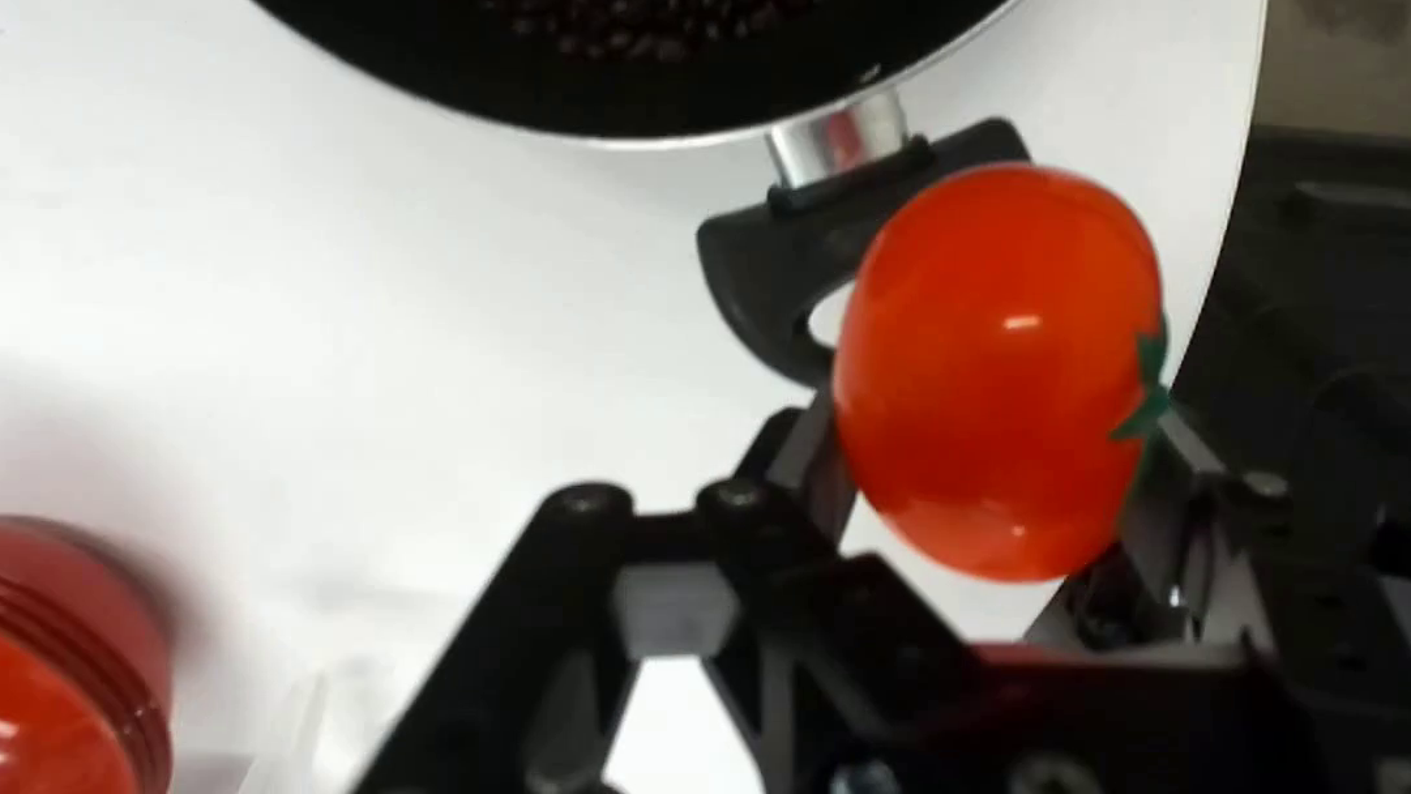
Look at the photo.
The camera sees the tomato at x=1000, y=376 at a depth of 13.4 centimeters.
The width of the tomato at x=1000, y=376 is 4.5 centimeters.
